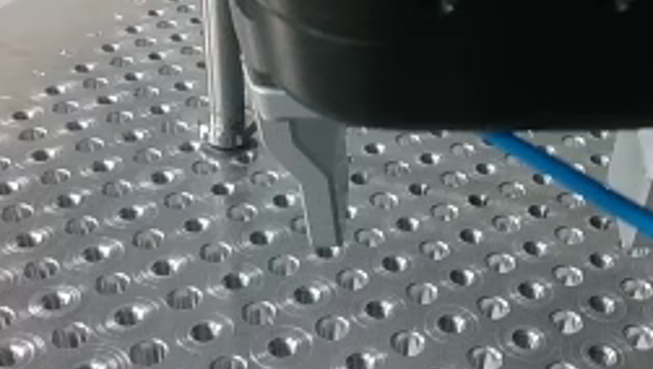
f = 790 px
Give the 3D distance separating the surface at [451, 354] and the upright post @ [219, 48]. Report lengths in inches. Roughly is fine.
approx. 5 inches
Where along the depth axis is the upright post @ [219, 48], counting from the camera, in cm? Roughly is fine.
approx. 26 centimeters
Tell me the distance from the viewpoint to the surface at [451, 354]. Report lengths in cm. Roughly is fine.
approx. 20 centimeters
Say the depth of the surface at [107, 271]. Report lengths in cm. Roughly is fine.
approx. 22 centimeters
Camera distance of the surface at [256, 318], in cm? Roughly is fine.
approx. 21 centimeters
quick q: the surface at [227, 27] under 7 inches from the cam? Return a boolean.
false
